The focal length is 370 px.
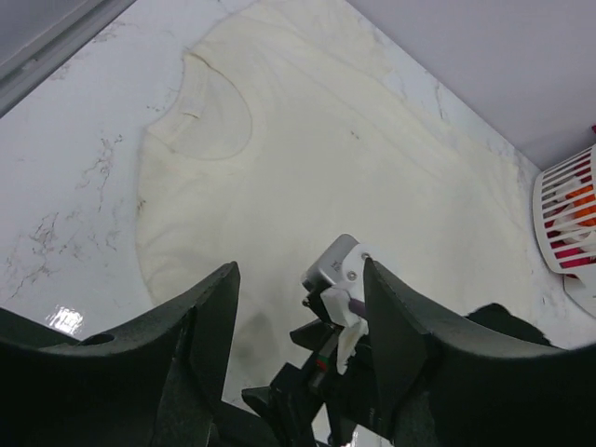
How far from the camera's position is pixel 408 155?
0.62 metres

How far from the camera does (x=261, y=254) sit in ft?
1.40

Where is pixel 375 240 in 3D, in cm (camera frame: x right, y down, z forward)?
(10.3, 2.2, 52.1)

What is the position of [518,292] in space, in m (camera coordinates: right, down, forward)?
(0.385, 0.121, 0.648)

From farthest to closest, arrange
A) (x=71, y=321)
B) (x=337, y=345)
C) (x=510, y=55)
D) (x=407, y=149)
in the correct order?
(x=510, y=55), (x=407, y=149), (x=71, y=321), (x=337, y=345)

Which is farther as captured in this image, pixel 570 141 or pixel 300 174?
pixel 570 141

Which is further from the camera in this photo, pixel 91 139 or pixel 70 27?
pixel 70 27

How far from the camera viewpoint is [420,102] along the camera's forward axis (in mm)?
695

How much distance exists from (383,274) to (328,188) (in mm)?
389

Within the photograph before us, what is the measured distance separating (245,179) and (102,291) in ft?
0.65

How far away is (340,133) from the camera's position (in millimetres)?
558

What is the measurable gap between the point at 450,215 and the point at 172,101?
469mm

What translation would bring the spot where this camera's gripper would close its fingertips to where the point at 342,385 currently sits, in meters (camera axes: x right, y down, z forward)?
(0.027, 0.087, 0.091)

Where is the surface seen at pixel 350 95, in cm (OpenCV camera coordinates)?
(7.8, -21.4, 60.0)

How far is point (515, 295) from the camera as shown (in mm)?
641

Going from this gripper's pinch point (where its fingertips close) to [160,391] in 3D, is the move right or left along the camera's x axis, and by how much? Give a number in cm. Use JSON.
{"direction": "left", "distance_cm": 2.6}

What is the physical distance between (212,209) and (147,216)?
7.0cm

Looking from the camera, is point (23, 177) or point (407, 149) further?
point (407, 149)

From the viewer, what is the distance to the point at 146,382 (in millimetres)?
63

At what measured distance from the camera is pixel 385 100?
2.110 feet

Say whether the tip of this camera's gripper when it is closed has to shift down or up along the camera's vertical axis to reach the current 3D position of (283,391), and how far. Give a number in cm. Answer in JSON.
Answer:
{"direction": "down", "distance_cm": 8.4}

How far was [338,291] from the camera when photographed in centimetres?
20.7

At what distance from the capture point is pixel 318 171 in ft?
1.68

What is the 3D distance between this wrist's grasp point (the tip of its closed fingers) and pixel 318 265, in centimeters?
6.6

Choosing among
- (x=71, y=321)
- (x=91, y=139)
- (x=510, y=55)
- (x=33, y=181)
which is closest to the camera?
(x=71, y=321)

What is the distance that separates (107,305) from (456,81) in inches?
29.52

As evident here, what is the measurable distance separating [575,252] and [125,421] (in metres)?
0.81
